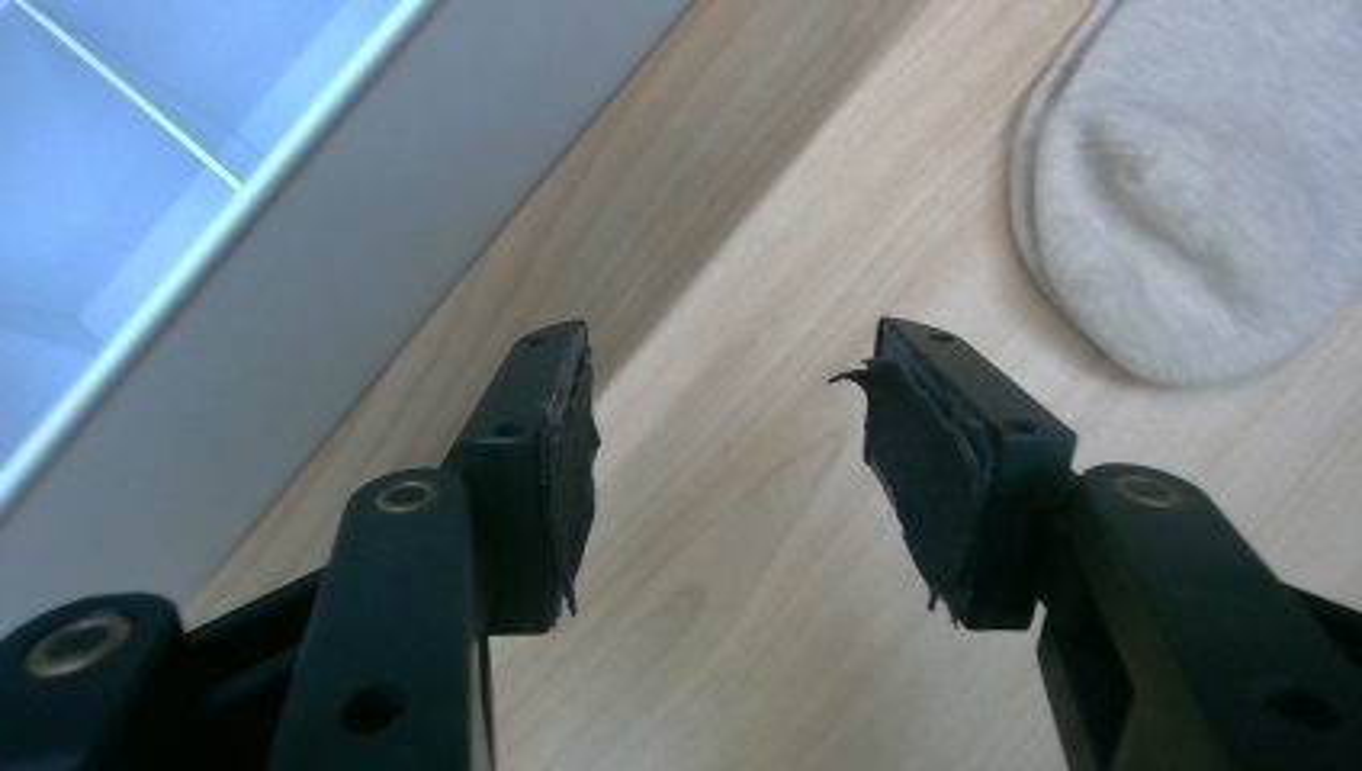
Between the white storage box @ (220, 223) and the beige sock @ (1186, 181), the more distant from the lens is the beige sock.
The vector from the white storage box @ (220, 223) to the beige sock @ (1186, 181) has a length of 194 mm.
